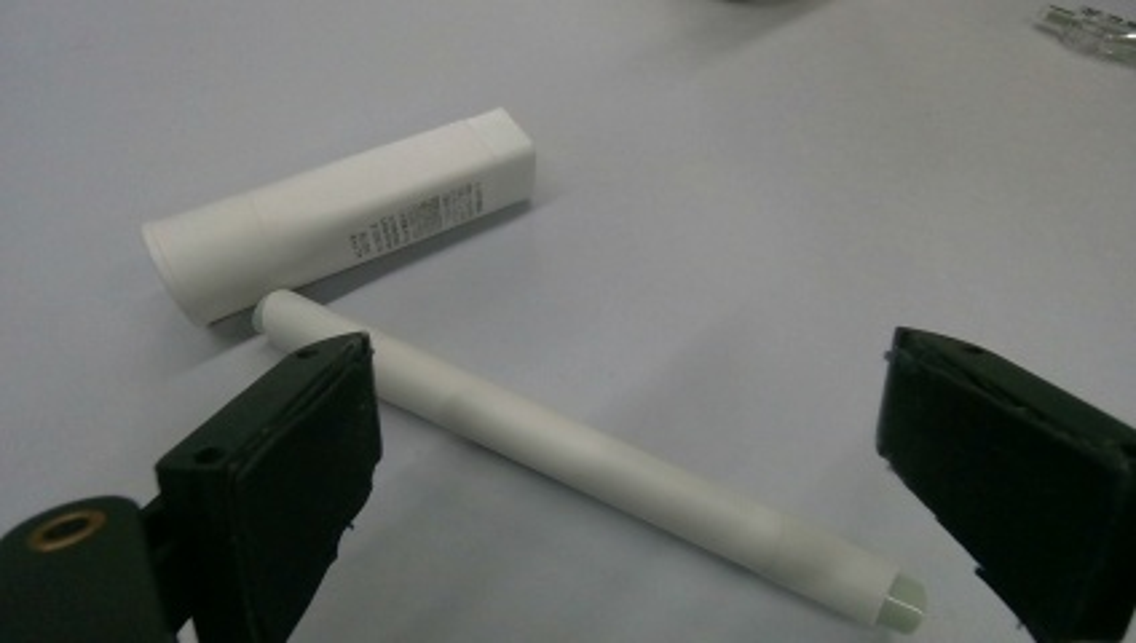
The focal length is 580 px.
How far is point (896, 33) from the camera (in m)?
0.227
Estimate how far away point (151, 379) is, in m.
0.128
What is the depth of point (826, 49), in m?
0.217
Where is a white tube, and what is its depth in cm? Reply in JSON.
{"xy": [293, 231], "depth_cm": 12.8}
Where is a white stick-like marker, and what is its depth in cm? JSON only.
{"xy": [751, 534], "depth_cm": 11.0}
